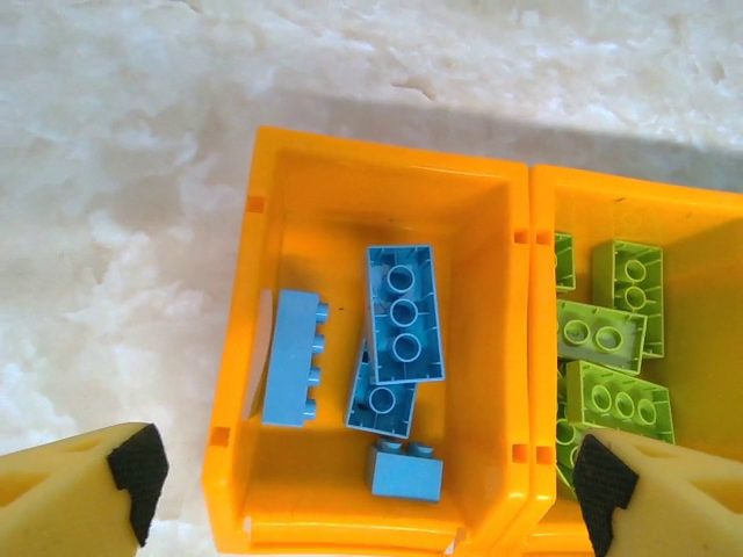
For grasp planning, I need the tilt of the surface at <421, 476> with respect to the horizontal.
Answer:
2°
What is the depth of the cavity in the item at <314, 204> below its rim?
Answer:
76 millimeters
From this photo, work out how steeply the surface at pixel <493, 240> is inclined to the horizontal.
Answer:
90°
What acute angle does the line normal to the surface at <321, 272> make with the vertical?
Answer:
1°
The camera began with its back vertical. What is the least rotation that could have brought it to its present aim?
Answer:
75°
